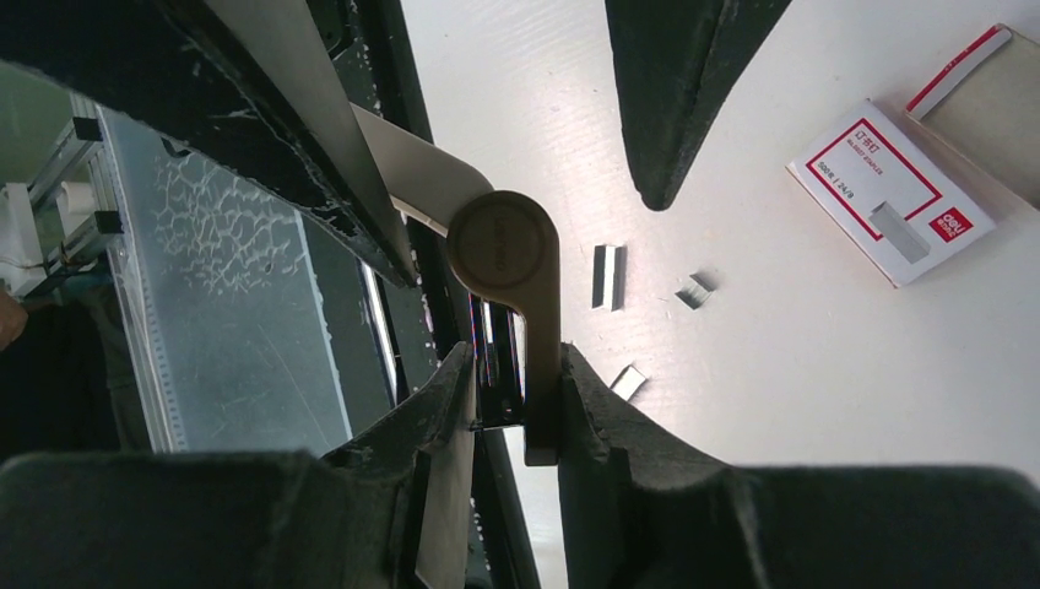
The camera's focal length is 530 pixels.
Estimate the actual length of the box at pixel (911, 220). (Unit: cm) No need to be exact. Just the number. 7
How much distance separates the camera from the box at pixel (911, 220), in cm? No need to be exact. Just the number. 20
